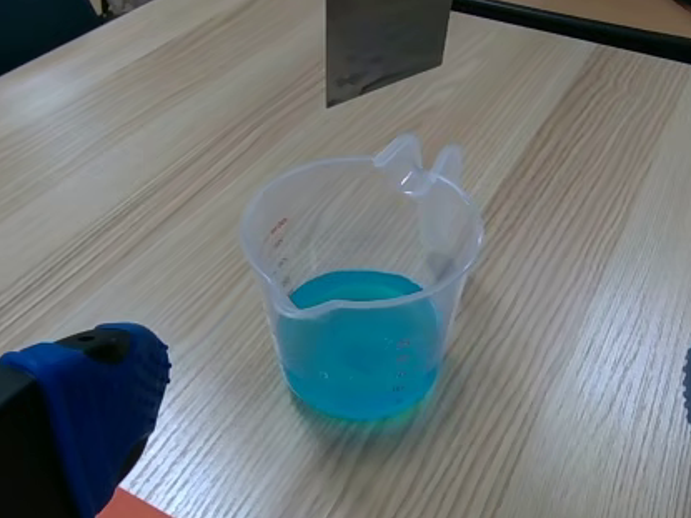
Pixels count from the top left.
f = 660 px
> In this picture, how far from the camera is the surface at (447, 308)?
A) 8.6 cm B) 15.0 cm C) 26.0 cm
C
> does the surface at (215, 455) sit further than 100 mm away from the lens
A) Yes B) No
A
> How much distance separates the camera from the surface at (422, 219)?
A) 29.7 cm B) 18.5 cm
A
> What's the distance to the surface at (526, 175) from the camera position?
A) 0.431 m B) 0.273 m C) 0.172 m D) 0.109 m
A
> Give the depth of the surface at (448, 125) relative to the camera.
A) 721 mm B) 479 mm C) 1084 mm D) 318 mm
B
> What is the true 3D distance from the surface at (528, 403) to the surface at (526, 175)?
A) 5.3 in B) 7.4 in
B
